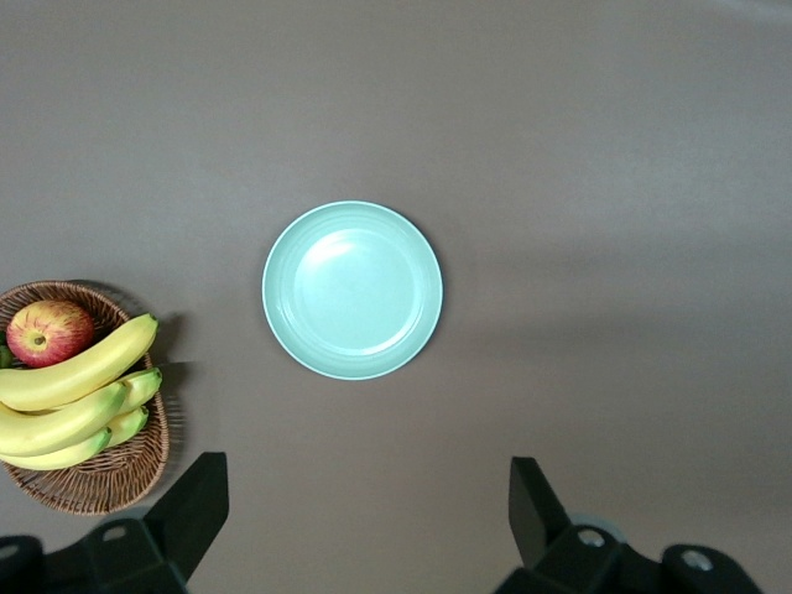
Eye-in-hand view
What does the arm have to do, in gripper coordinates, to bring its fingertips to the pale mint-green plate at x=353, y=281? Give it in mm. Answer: left: 44, up: 52 and forward: 390
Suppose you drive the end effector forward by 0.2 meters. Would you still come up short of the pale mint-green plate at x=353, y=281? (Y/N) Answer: Y.
